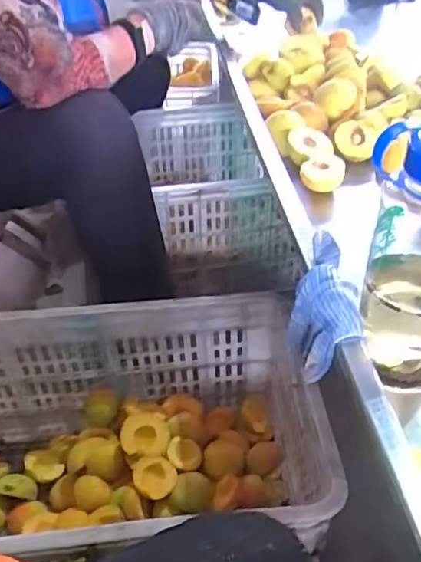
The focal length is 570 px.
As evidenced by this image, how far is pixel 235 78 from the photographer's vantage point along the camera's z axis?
1.004 meters

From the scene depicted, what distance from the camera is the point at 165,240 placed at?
1.124 metres

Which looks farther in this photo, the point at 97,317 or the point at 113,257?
the point at 113,257

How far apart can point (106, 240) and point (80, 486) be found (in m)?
0.497

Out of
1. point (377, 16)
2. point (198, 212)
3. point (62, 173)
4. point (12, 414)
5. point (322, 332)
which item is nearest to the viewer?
point (322, 332)

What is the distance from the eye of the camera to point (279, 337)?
2.771ft

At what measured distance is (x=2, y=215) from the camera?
1203mm

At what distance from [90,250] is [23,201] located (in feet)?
0.496

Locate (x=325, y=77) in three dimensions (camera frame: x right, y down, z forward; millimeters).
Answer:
(181, -312, 933)

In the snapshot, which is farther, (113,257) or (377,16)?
(377,16)

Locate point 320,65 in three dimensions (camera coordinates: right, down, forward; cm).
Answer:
(17.6, -33.9, 95.8)

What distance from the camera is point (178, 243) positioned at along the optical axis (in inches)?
44.65

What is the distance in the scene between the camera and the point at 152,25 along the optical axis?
3.046ft

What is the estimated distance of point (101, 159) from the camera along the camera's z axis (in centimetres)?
98.0

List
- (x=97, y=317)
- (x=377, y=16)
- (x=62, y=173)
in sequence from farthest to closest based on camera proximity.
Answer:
1. (x=377, y=16)
2. (x=62, y=173)
3. (x=97, y=317)

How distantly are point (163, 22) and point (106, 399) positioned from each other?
0.578 m

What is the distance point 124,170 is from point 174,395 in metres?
0.391

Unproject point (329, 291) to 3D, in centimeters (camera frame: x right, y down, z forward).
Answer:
(10.7, 1.1, 51.5)

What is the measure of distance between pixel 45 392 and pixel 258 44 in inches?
32.68

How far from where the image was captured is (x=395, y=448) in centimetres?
39.5

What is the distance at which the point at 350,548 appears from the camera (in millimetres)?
773

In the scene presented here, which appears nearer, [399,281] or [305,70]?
[399,281]

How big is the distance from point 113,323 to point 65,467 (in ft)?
0.796
